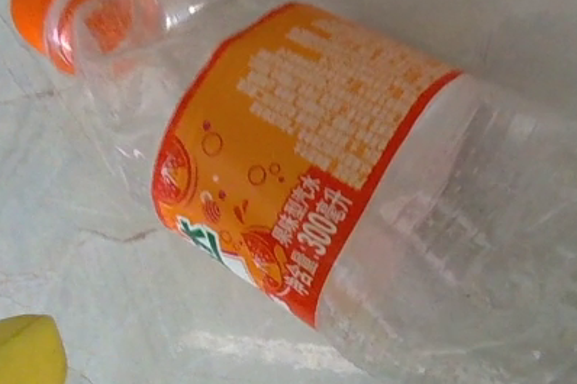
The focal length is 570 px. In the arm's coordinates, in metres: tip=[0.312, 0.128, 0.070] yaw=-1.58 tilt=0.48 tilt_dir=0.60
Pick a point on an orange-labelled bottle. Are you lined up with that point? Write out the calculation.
Orange-labelled bottle: pixel (358, 199)
Where the gripper would land: (350, 336)
Error right in the image ~ 0.002 m
Error up in the image ~ 0.024 m
Image right, in the arm's axes = (cos(yaw), sin(yaw)) = (cos(-1.58), sin(-1.58)) = (-0.009, -1.000)
Image up, in the arm's axes = (-sin(yaw), cos(yaw)) = (1.000, -0.009)
Move = error right * image right + error up * image up = 0.002 * (-0.009, -1.000) + 0.024 * (1.000, -0.009) = (0.024, -0.002) m
Goal = tip + move = (0.312, 0.128) + (0.024, -0.002) = (0.336, 0.126) m
Length of the move = sqrt(0.024**2 + (-0.002)**2) = 0.024 m
Lined up (within 0.02 m)? 0.024 >= 0.02, so no
